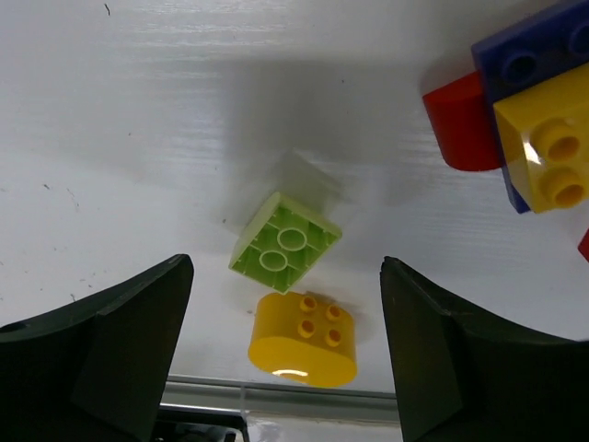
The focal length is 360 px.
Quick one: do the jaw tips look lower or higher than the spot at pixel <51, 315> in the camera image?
higher
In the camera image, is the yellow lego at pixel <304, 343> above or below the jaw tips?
below
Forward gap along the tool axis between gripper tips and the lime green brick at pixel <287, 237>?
approx. 1.5 cm
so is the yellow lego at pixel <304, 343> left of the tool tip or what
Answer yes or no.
no
